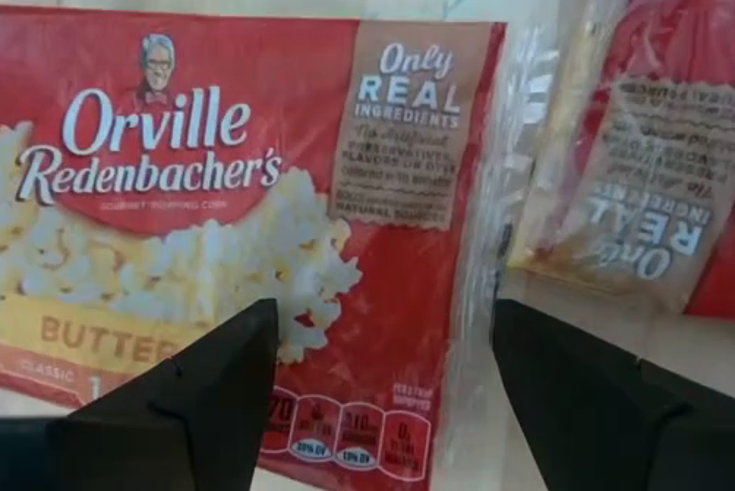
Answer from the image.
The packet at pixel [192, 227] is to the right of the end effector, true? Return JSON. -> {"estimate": false}
